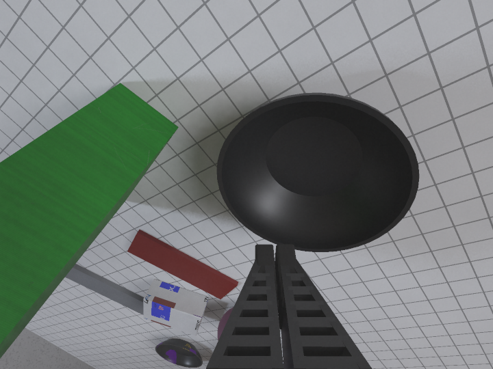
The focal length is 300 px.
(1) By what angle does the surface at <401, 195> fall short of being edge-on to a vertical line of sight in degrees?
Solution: Roughly 19°.
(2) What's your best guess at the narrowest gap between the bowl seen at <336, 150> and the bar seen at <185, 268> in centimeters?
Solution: Roughly 9.2 cm.
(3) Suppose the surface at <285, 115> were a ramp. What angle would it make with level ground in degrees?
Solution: Roughly 42°.
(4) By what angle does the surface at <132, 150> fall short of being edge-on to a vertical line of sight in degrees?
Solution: Roughly 0°.
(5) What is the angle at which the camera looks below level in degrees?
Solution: Roughly 50°.
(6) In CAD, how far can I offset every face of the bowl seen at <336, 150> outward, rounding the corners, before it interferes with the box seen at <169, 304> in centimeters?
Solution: Roughly 13.3 cm.
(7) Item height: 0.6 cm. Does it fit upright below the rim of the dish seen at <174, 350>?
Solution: Yes.
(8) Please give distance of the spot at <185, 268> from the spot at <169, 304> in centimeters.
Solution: Roughly 4.2 cm.
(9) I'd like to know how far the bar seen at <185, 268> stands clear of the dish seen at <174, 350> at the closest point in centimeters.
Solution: Roughly 11.2 cm.
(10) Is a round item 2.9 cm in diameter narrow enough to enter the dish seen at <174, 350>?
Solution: Yes.
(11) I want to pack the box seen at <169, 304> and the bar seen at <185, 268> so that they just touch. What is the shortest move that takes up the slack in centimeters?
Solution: Roughly 1.1 cm.
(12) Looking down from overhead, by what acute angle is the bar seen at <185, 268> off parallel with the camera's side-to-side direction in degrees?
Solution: Roughly 30°.
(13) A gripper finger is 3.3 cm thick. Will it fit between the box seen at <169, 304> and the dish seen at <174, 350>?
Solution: Yes.
